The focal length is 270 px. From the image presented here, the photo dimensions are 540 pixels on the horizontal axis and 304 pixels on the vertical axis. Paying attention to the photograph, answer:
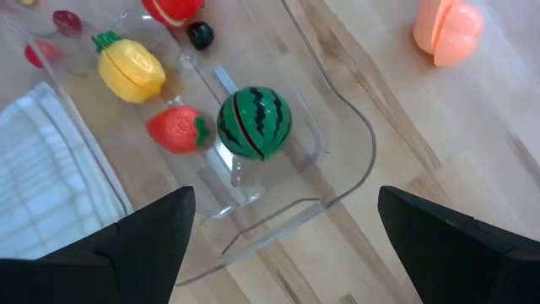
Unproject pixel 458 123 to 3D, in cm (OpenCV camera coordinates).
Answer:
(18.4, -2.7, 26.4)

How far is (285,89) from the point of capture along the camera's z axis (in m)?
0.269

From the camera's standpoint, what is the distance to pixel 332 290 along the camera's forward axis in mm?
269

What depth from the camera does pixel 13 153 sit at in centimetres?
25.5

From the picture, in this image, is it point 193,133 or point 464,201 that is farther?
point 464,201

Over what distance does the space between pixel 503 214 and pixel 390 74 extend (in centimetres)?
17.4

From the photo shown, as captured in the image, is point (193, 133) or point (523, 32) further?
point (523, 32)

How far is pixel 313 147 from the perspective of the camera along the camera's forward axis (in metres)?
0.269

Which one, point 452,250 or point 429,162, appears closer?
point 452,250

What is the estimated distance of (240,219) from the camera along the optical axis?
0.271 metres

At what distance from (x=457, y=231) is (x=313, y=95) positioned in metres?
0.212

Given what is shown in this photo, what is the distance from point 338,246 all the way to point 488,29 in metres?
0.255

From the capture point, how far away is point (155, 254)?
0.075 m

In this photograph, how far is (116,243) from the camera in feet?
0.204

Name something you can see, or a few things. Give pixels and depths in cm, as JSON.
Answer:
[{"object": "striped green ball", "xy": [254, 122], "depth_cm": 20.7}]

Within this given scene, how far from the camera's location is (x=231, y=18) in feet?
0.886

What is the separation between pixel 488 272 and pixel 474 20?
24.4cm

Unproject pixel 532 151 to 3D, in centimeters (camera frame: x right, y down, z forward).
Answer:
(25.4, 0.0, 26.2)
